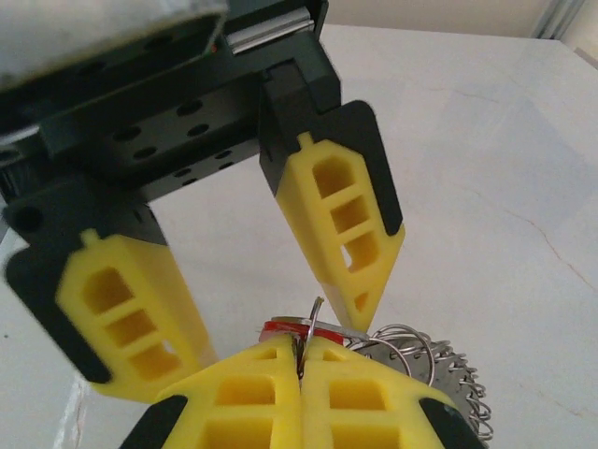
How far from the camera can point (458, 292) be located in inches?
10.40

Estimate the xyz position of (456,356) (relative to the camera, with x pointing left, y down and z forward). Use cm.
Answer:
(-6.0, 5.0, 13.7)

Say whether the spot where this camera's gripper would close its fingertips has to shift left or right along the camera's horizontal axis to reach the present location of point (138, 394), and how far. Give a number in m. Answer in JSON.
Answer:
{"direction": "left", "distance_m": 0.043}

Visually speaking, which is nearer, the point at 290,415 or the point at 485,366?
the point at 290,415

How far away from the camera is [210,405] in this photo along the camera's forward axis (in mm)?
62

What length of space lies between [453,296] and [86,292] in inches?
9.45

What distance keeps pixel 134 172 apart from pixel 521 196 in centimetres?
34.7

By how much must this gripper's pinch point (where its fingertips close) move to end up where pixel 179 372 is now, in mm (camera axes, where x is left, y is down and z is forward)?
(33, 6, 3)

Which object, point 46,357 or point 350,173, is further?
point 46,357

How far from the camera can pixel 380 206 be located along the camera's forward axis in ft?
0.339

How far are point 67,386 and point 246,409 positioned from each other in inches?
7.39

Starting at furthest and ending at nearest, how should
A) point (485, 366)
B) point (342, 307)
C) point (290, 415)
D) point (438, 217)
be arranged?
point (438, 217), point (485, 366), point (342, 307), point (290, 415)

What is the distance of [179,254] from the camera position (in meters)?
0.259

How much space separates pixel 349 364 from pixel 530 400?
207mm

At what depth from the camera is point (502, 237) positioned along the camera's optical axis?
0.999 feet

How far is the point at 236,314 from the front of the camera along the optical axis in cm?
23.4

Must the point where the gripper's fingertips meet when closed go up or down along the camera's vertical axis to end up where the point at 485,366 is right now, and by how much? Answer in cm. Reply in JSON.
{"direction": "down", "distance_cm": 5.6}

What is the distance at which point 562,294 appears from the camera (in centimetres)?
27.3

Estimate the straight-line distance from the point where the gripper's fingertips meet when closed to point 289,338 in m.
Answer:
0.008

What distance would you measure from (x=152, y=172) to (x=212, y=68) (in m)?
0.048

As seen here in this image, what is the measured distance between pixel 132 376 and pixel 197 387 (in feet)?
0.122

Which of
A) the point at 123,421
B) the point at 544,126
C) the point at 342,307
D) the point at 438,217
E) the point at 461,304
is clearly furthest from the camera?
the point at 544,126

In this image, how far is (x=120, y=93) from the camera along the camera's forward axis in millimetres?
83

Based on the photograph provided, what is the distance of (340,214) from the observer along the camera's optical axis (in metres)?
0.108

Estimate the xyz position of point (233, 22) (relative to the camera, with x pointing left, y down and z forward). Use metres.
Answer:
(0.016, -0.050, 0.091)

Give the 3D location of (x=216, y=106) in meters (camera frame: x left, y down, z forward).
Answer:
(0.021, -0.031, 0.095)

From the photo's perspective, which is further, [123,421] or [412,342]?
[123,421]
